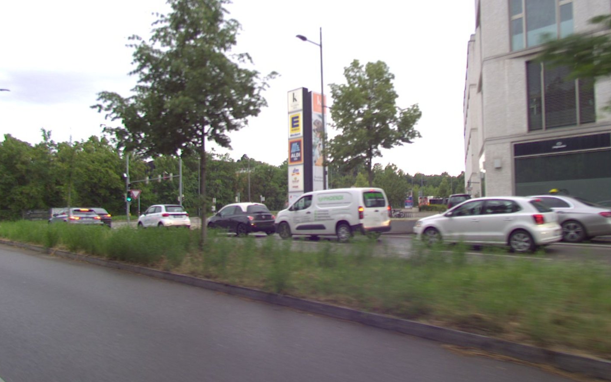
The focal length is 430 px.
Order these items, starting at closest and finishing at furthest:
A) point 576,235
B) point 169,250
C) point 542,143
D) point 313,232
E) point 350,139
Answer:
point 169,250 < point 576,235 < point 313,232 < point 350,139 < point 542,143

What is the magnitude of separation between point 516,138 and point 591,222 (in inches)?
353

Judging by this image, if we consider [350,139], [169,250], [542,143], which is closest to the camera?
[169,250]

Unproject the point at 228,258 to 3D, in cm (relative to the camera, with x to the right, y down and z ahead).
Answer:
(-158, 136, 902)

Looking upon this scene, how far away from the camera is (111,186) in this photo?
225ft

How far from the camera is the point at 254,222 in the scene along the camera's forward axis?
18.2 m

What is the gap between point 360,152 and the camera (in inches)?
705

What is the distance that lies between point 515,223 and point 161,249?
8534 millimetres

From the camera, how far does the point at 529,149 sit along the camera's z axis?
19.9m

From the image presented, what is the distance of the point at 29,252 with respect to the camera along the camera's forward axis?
1544 centimetres

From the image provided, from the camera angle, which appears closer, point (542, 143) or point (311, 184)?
point (542, 143)

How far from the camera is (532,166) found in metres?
19.8

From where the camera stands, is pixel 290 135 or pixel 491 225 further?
pixel 290 135

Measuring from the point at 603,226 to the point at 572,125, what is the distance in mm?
8795

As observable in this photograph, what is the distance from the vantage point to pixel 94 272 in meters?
10.5

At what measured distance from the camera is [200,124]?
9.63 meters

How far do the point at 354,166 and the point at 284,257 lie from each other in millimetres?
12225

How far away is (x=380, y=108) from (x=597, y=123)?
941cm

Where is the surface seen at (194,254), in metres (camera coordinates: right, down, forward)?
(-2.49, 1.39, 9.89)

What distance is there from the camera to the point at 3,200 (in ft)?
203

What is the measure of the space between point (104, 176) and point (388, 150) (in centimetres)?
5976

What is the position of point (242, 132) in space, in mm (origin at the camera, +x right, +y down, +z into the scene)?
(-1505, -1362, 10512)

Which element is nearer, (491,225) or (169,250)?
(169,250)
